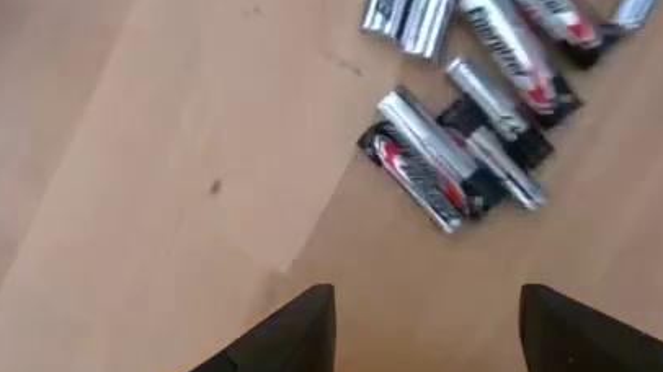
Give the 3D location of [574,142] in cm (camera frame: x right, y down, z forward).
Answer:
(7.9, -1.4, 16.6)

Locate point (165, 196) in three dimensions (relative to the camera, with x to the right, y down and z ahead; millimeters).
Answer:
(-58, 4, 195)

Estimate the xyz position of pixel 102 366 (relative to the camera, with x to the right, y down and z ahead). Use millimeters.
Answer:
(-84, 67, 200)

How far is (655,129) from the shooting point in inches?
6.35

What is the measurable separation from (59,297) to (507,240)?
0.535ft

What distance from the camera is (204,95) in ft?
0.627

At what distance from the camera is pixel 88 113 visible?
7.87 inches

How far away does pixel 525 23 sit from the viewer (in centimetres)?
16.3

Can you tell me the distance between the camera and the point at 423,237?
17.6 centimetres

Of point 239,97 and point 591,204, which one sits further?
point 239,97

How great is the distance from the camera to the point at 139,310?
0.197m

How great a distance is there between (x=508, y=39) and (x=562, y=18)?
1.7cm

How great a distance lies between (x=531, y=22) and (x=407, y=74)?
0.042m

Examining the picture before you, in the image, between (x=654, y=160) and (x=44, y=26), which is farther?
(x=44, y=26)

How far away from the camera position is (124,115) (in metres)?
0.197

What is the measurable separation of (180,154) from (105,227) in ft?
0.129

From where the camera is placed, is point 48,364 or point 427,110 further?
point 48,364

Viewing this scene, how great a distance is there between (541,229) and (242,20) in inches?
4.86

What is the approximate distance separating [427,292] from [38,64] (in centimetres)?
16.1

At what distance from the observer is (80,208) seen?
201mm

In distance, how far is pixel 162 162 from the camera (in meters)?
0.195
